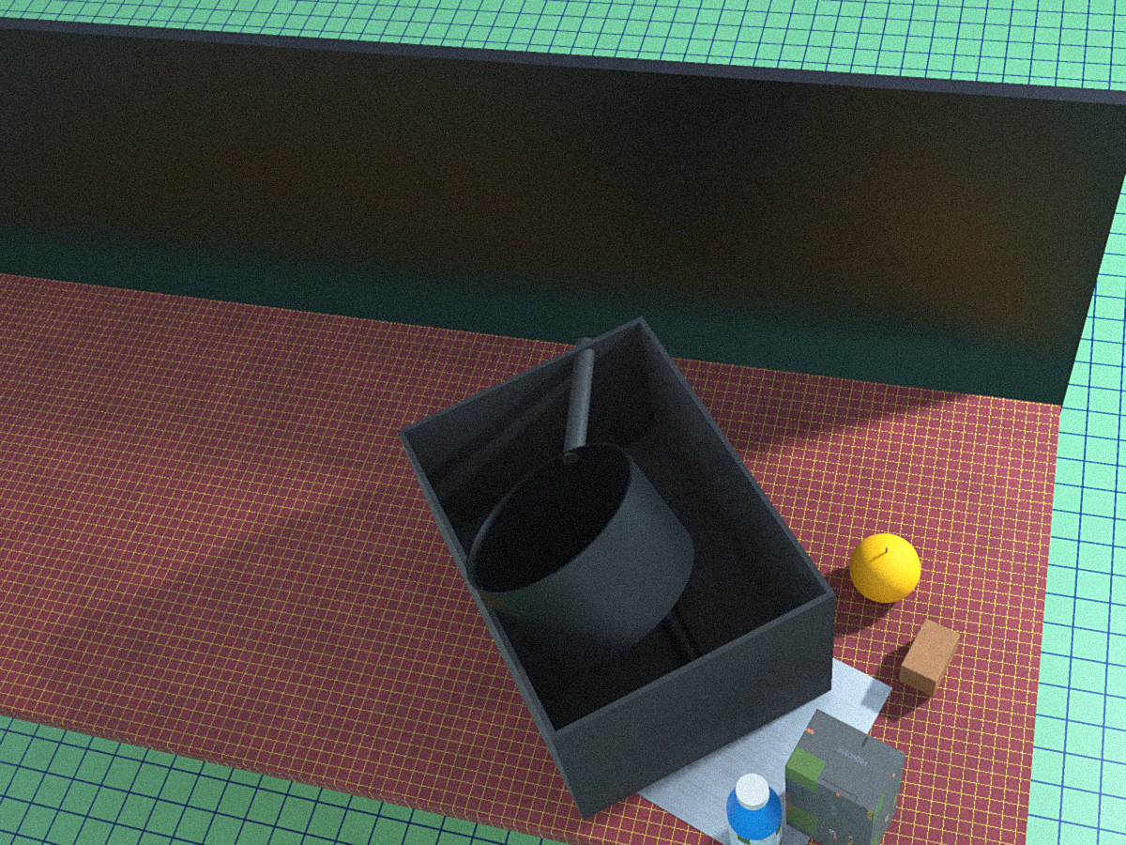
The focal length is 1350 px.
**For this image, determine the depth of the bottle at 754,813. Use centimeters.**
125

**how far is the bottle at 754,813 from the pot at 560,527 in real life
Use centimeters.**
36

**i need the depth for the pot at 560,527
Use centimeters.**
144

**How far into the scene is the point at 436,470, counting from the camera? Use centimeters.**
154

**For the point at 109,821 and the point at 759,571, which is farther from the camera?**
point at 109,821

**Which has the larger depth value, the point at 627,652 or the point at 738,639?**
point at 627,652

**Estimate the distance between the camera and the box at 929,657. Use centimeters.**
142

